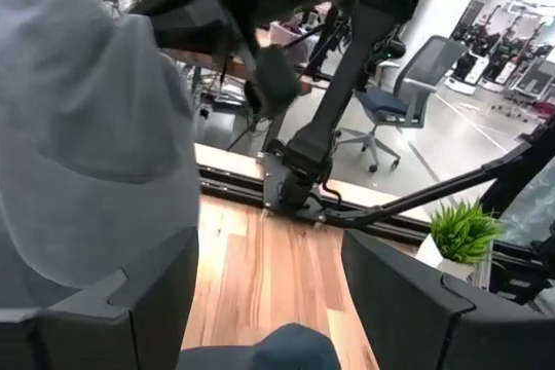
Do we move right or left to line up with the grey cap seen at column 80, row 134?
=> Left!
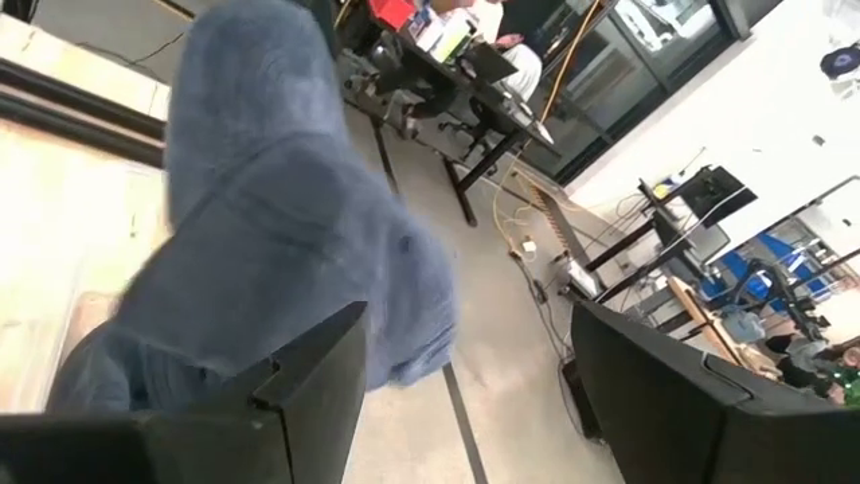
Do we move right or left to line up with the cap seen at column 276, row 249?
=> Left!
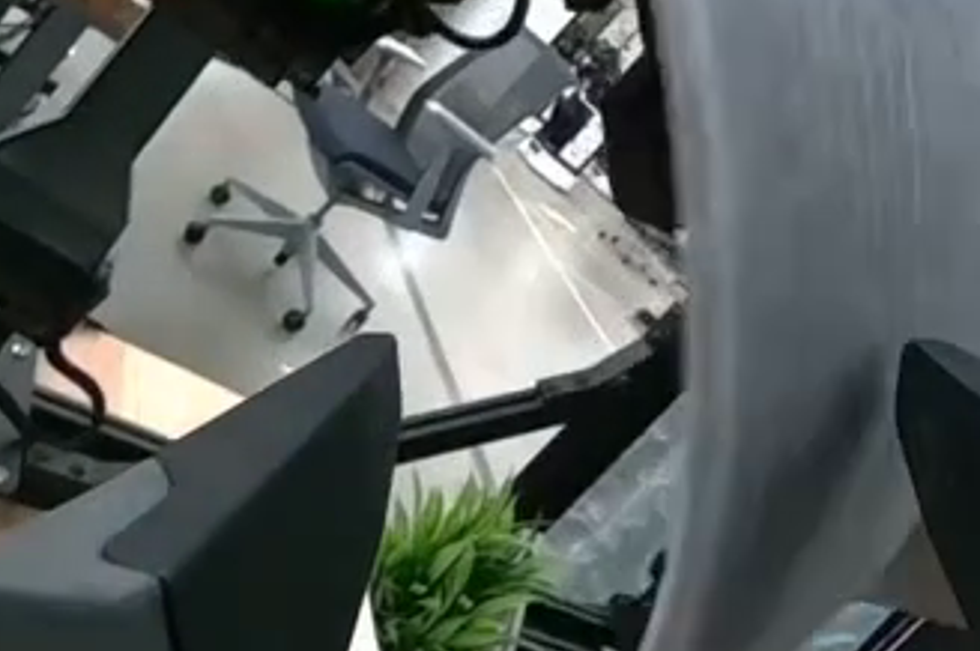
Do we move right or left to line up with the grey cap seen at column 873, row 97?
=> Right!
